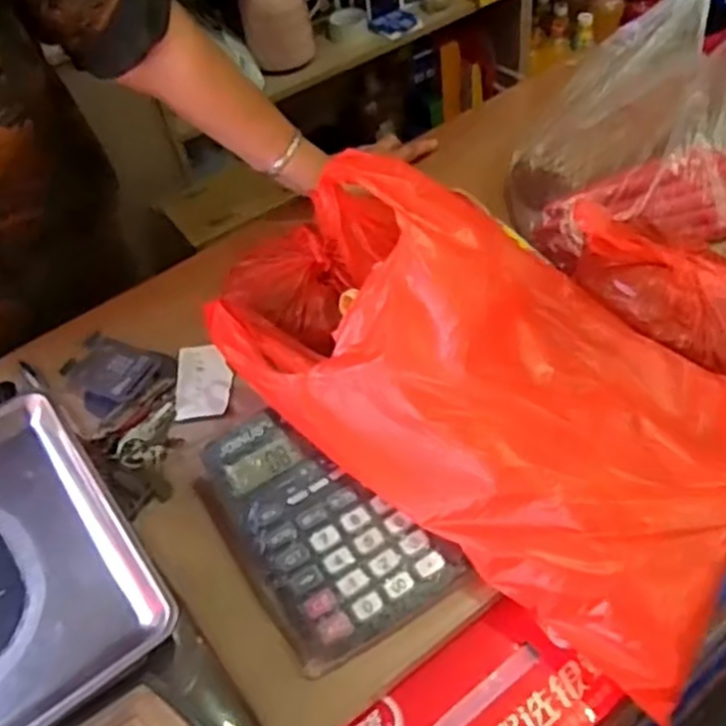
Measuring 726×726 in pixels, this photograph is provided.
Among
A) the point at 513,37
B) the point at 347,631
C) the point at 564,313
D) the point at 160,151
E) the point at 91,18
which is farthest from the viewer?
the point at 513,37

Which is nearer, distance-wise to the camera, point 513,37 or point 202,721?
point 202,721

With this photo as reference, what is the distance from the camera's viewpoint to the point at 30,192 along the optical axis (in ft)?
2.376

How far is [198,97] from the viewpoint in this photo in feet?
2.489

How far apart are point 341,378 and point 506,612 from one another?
220 mm

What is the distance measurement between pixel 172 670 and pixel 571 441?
311mm

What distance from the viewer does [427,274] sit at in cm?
58.4

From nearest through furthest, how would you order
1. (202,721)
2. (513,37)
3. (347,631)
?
(202,721) → (347,631) → (513,37)

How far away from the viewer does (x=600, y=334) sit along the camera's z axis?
618 mm

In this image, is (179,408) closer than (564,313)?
No

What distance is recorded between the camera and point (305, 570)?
1.893 feet

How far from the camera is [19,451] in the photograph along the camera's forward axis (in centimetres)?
57.2

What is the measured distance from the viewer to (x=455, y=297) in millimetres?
579

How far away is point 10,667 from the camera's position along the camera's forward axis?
480 mm

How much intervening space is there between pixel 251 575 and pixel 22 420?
0.207 metres

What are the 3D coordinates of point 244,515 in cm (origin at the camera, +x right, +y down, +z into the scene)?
(-9.2, 11.9, 60.3)

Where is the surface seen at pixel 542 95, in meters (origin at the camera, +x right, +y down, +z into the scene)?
(0.218, -0.324, 0.905)

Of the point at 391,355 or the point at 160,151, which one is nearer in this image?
the point at 391,355

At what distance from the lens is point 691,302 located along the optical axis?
0.619 metres

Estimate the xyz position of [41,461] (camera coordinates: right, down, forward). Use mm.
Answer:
(-233, 71, 565)

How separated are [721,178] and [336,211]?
400 mm

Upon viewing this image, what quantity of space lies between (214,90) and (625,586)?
1.947 ft

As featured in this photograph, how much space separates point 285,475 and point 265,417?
51 mm
